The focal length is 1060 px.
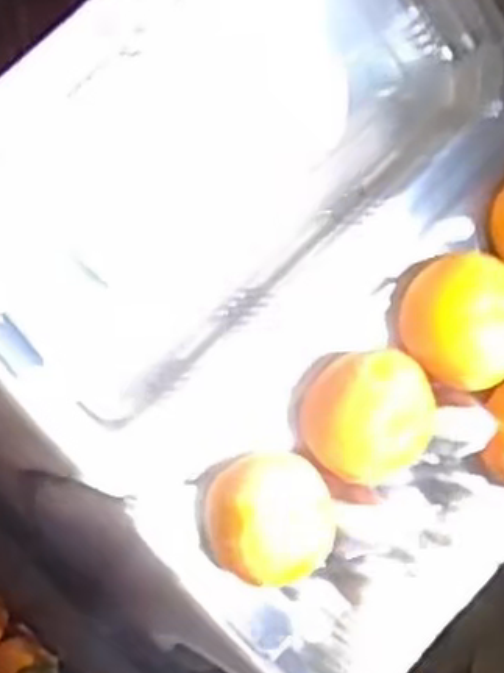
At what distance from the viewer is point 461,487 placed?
491mm

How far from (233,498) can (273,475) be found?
0.071ft

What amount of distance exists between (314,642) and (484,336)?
151 millimetres

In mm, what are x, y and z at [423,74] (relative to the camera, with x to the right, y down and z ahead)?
(72, -110, 486)

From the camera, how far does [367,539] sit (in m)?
0.487

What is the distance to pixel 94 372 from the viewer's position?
43.4cm

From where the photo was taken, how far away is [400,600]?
0.481 m

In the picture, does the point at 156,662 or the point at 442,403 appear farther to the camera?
the point at 156,662

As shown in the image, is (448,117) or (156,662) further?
(156,662)

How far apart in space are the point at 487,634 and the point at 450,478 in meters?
0.432

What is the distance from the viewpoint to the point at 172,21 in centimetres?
42.4

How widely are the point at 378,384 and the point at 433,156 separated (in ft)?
0.369

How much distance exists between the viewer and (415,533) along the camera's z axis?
0.488 meters

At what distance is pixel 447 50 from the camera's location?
489mm

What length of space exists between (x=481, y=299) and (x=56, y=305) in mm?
170

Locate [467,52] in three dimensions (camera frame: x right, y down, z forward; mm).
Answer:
(90, -117, 484)

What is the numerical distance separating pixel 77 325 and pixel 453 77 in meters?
0.197

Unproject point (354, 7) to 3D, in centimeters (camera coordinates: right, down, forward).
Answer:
(4.2, -13.4, 47.5)

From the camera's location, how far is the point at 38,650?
751 mm

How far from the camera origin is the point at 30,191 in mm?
404
